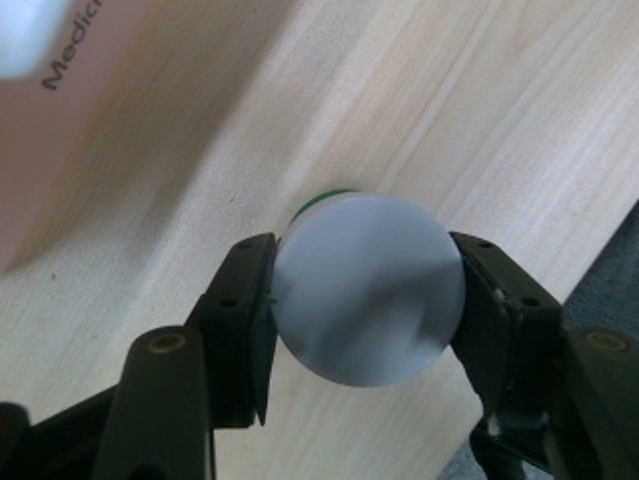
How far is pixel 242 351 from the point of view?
70 millimetres

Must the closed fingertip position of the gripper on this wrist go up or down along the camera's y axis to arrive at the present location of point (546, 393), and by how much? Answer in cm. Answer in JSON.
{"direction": "down", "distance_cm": 1.8}

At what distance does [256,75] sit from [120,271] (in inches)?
3.15

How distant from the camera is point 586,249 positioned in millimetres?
167

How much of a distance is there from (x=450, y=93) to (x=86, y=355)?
156 mm

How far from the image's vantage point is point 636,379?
0.193 feet

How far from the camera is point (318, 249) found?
8.4 centimetres

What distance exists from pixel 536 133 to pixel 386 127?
0.184 ft

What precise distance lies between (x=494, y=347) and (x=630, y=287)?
212 millimetres

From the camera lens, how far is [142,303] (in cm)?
15.0

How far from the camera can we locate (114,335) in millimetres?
151

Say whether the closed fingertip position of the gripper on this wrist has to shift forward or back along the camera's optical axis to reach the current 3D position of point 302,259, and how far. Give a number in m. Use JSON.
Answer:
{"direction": "back", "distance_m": 0.030}

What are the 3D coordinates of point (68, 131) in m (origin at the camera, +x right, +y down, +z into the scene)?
(-0.073, -0.032, 0.126)

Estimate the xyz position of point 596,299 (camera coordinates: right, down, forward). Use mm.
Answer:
(150, 32, 233)

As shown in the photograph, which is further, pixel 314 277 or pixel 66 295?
pixel 66 295

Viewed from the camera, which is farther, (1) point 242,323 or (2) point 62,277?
(2) point 62,277

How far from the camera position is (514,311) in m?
0.069

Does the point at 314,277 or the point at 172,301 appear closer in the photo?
the point at 314,277

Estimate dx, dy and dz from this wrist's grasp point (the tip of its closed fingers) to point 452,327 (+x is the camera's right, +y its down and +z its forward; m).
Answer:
(0.017, 0.010, -0.027)

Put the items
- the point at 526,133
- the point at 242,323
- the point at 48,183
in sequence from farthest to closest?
the point at 526,133 > the point at 48,183 > the point at 242,323

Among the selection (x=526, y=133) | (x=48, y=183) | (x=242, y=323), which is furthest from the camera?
(x=526, y=133)

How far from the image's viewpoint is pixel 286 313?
3.32 inches

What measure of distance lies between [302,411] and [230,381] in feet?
0.337

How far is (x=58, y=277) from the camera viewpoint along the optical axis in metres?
0.145

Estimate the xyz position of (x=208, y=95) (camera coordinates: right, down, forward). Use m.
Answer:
(-0.036, -0.047, 0.141)

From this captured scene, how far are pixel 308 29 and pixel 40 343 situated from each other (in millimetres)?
139

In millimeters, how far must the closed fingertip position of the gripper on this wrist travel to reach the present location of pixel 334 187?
46
